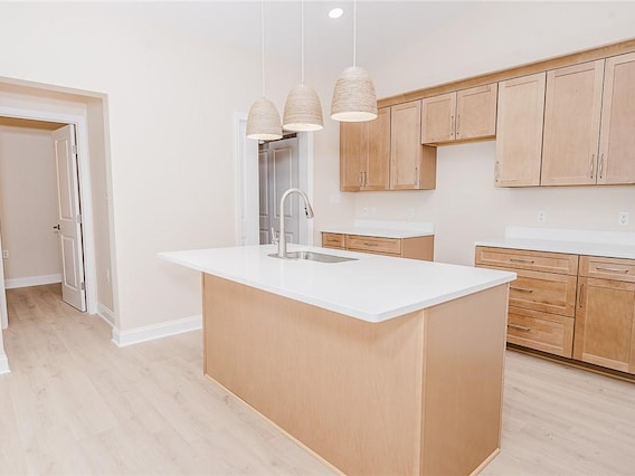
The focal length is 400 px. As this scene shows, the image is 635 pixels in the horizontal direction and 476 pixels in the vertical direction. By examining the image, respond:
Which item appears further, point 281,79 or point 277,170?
point 277,170

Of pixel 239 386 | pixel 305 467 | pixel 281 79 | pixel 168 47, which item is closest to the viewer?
pixel 305 467

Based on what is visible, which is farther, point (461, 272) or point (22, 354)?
point (22, 354)

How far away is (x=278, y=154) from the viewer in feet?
17.1

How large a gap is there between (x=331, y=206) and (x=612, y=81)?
2.92 m

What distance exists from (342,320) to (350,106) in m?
1.03

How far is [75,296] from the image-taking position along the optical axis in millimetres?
4484

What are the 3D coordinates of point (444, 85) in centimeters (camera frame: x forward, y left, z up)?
(378, -121, 146)

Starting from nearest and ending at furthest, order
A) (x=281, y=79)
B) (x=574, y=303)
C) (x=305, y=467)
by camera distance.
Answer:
(x=305, y=467)
(x=574, y=303)
(x=281, y=79)

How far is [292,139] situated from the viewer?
4.94 metres

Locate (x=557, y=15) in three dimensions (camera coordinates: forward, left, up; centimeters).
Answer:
(326, -197, 183)

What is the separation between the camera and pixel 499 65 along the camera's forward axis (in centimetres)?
366

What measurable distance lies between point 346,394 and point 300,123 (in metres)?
1.41

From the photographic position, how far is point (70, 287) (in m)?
4.59

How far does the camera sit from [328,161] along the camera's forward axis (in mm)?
4833

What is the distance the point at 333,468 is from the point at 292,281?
91 centimetres

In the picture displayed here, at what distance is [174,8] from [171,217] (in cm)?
175

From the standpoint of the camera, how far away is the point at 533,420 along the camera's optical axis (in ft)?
7.35

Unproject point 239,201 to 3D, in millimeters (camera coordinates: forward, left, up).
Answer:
(4042, 796, 371)

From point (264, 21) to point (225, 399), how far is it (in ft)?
10.6

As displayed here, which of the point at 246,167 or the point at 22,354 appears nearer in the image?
the point at 22,354

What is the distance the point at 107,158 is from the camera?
130 inches

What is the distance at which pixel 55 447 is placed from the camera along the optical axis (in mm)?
2006
